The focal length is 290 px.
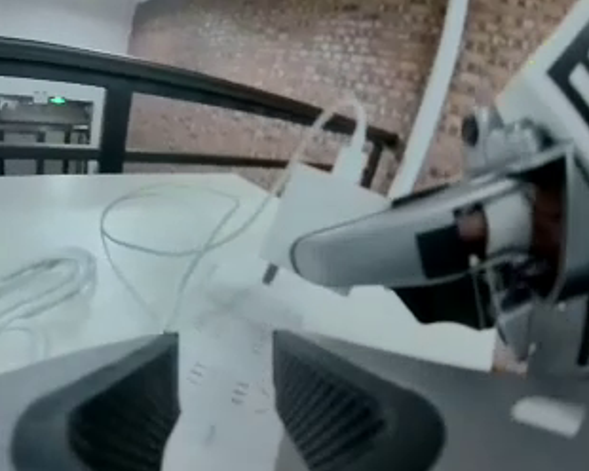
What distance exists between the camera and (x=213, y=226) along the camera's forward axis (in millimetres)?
406

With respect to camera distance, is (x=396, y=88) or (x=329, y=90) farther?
(x=329, y=90)

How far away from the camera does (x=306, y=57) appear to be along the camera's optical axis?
1.91m

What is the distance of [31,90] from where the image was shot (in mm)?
2972

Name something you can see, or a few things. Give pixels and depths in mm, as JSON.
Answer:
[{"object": "long white plastic power strip", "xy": [221, 416], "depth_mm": 168}]

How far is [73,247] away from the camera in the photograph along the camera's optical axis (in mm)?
230

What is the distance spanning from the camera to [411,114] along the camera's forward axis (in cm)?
159.8

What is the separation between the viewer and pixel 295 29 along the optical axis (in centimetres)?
191.4

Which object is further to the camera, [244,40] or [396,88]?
[244,40]

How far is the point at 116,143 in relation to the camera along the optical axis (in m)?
0.55

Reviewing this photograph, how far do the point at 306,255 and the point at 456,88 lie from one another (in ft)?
5.66

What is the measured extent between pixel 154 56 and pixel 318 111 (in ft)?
12.01

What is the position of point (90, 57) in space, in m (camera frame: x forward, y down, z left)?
(0.406, -0.361, 0.397)

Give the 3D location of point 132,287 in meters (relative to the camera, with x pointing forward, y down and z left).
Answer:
(0.232, 0.052, 0.144)

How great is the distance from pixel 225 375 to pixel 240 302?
0.09 metres

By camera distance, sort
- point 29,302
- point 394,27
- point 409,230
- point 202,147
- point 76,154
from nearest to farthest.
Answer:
point 409,230 < point 29,302 < point 76,154 < point 394,27 < point 202,147

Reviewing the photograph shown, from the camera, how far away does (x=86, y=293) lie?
0.20 metres

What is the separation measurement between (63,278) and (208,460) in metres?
0.18
